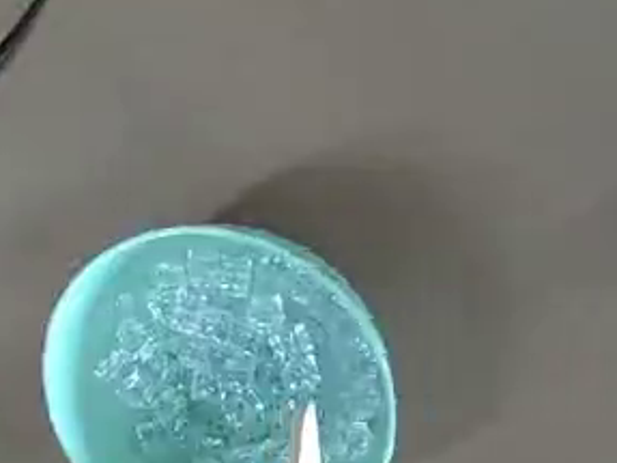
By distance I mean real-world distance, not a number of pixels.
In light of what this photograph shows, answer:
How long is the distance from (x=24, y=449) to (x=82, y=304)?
0.669ft

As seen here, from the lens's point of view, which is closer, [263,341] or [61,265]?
[263,341]

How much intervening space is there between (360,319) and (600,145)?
0.169m

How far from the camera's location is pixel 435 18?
0.462 m

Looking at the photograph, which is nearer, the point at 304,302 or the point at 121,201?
the point at 304,302

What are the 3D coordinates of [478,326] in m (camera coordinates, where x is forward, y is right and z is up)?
(0.500, 0.103, -0.058)

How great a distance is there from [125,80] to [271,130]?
0.093 meters

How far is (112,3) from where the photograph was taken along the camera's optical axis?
501 millimetres

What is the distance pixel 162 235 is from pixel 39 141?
15.6cm

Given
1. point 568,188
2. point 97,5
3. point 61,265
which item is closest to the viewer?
point 568,188

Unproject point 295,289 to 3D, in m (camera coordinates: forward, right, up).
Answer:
(0.475, -0.007, -0.034)

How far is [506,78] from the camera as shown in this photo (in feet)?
1.512

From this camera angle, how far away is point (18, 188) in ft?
1.787

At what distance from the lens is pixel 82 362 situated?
47.9 centimetres

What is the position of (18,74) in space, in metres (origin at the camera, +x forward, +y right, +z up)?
(0.525, -0.177, 0.095)

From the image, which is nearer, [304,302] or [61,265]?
[304,302]

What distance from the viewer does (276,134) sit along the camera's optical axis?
19.59 inches

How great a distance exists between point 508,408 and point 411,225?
5.16 inches

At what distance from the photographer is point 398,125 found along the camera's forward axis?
1.576 feet

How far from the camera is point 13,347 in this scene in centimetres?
57.7

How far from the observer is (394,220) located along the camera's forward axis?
1.625 ft

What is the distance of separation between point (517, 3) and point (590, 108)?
68 millimetres

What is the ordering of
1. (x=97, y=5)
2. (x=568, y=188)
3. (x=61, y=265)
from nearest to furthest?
(x=568, y=188)
(x=97, y=5)
(x=61, y=265)
